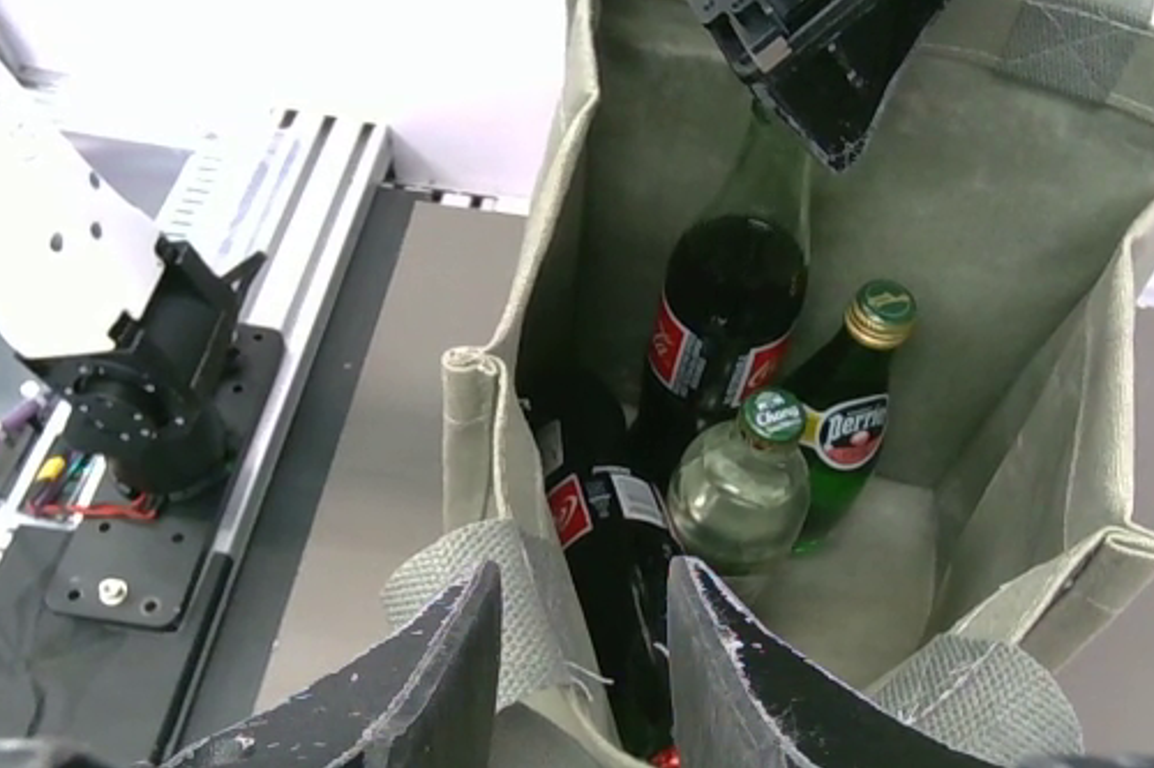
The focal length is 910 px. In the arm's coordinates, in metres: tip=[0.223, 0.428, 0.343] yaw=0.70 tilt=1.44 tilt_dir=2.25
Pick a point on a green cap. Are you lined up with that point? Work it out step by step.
Green cap: at (774, 416)
Going straight down, the gripper lands at: (561, 670)
Offset right in the image: about 0.093 m
Offset up in the image: about 0.148 m
Image right, in the arm's axes = (cos(yaw), sin(yaw)) = (cos(0.70), sin(0.70)) = (0.765, 0.644)
Image up, in the arm's axes = (-sin(yaw), cos(yaw)) = (-0.644, 0.765)
Move = offset right * image right + offset up * image up = 0.093 * (0.765, 0.644) + 0.148 * (-0.644, 0.765) = (-0.024, 0.173) m
New position = tip + move = (0.223, 0.428) + (-0.024, 0.173) = (0.199, 0.601) m
Length of the move = sqrt((-0.024)^2 + 0.173^2) = 0.175 m
Lined up (within 0.02 m)? 0.175 >= 0.02, so no
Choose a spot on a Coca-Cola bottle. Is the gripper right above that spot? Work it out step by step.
Coca-Cola bottle: at (737, 266)
Going straight down, the gripper lands at: (561, 670)
Offset right in the image: about 0.077 m
Offset up in the image: about 0.206 m
Image right, in the arm's axes = (cos(yaw), sin(yaw)) = (cos(0.70), sin(0.70)) = (0.765, 0.644)
Image up, in the arm's axes = (-sin(yaw), cos(yaw)) = (-0.644, 0.765)
Move = offset right * image right + offset up * image up = 0.077 * (0.765, 0.644) + 0.206 * (-0.644, 0.765) = (-0.074, 0.207) m
New position = tip + move = (0.223, 0.428) + (-0.074, 0.207) = (0.149, 0.635) m
Length of the move = sqrt((-0.074)^2 + 0.207^2) = 0.220 m
Lined up (within 0.02 m)? 0.220 >= 0.02, so no
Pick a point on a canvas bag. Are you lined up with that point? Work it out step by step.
Canvas bag: at (1051, 139)
Going straight down, the gripper lands at: (561, 670)
Offset right in the image: about 0.178 m
Offset up in the image: about 0.213 m
Image right, in the arm's axes = (cos(yaw), sin(yaw)) = (cos(0.70), sin(0.70)) = (0.765, 0.644)
Image up, in the arm's axes = (-sin(yaw), cos(yaw)) = (-0.644, 0.765)
Move = offset right * image right + offset up * image up = 0.178 * (0.765, 0.644) + 0.213 * (-0.644, 0.765) = (-0.001, 0.278) m
New position = tip + move = (0.223, 0.428) + (-0.001, 0.278) = (0.222, 0.706) m
Length of the move = sqrt((-0.001)^2 + 0.278^2) = 0.278 m
Lined up (within 0.02 m)? 0.278 >= 0.02, so no
